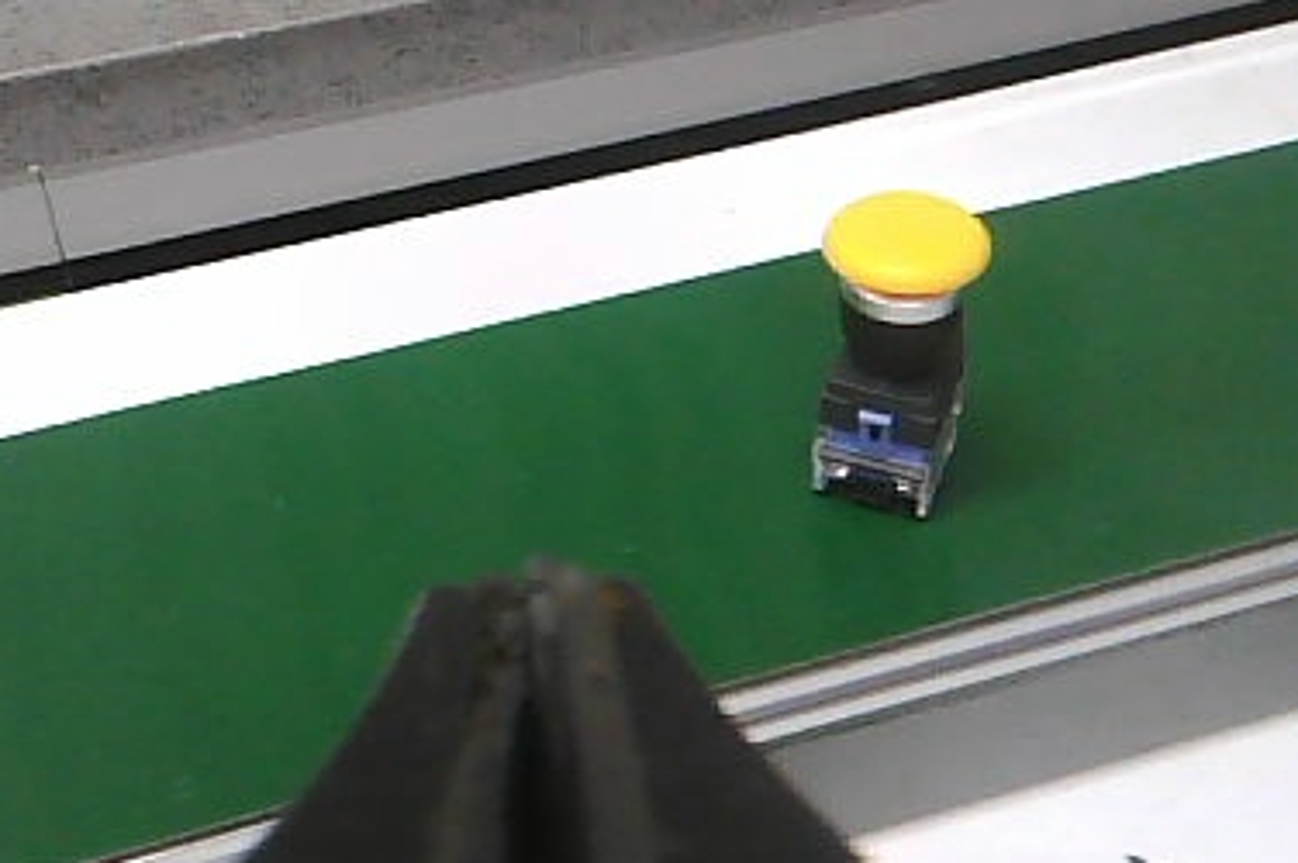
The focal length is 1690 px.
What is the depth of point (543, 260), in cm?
63.9
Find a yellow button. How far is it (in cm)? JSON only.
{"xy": [895, 243], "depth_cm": 39.4}
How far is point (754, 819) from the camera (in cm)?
8.4
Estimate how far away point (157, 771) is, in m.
0.380
